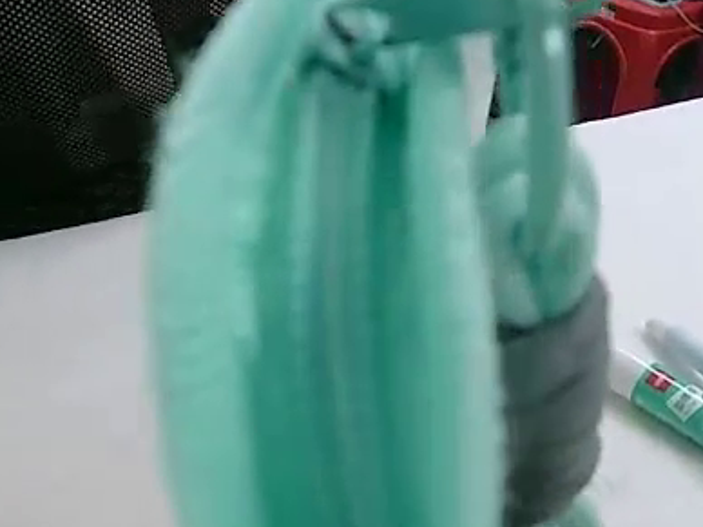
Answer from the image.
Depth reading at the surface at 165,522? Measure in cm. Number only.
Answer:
26.3
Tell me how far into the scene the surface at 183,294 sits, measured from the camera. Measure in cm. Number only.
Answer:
11.9
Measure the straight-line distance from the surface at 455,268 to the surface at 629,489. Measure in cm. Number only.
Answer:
18.1
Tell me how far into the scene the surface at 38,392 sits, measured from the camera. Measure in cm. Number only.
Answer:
30.6
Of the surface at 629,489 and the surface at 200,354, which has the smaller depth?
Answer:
surface at 200,354
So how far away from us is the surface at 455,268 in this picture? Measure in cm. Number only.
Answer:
11.7
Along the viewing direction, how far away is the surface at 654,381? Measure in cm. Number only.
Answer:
27.9
